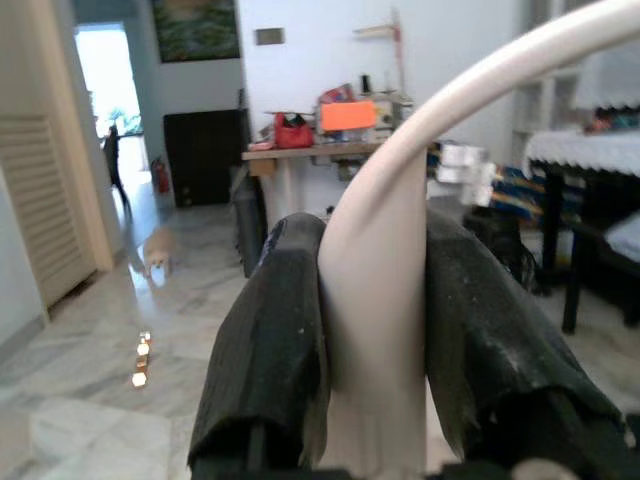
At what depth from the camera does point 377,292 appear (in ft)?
0.231

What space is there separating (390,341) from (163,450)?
4.018ft

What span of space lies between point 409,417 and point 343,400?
1.4cm

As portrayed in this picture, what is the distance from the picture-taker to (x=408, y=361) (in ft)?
0.245

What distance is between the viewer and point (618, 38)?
64mm

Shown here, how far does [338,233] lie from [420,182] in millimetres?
18

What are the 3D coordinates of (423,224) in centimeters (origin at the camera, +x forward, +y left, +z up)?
(6.9, -1.8, 0.2)

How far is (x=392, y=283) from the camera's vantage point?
69mm

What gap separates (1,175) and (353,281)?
77.31 inches

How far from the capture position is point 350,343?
0.244 ft

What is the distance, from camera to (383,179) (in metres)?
0.063

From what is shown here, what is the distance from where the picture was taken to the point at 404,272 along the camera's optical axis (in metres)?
0.069

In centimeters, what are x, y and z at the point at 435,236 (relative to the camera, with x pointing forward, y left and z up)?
(7.2, -2.1, 0.0)

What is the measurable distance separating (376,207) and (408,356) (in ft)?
0.096

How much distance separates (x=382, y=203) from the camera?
65mm

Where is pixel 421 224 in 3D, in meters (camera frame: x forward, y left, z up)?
(0.068, -0.017, 0.002)

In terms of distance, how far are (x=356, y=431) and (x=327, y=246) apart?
38 millimetres

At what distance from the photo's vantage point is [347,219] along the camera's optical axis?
66 mm
